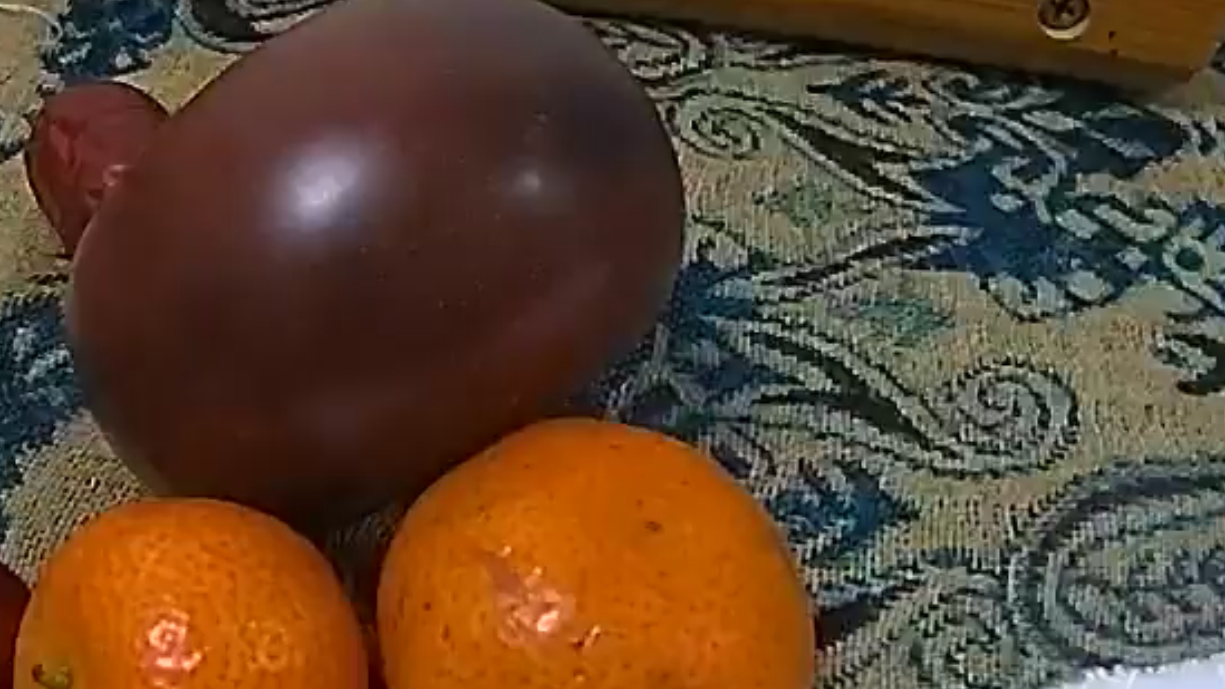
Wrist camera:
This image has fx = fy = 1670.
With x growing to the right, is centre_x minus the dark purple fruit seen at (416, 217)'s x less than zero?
No
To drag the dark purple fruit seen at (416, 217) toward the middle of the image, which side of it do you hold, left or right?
Right
